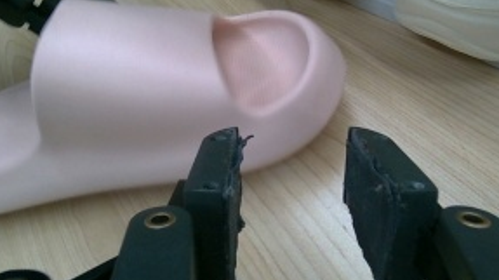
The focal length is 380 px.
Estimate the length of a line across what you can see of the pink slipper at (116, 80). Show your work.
Actual span ≈ 9.4 cm
Endpoints: (103, 3), (135, 186)
Span in pixels = √((135 - 103)² + (186 - 3)²) = 186 px
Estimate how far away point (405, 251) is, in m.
0.077
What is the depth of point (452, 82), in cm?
20.2
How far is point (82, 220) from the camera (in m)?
0.214
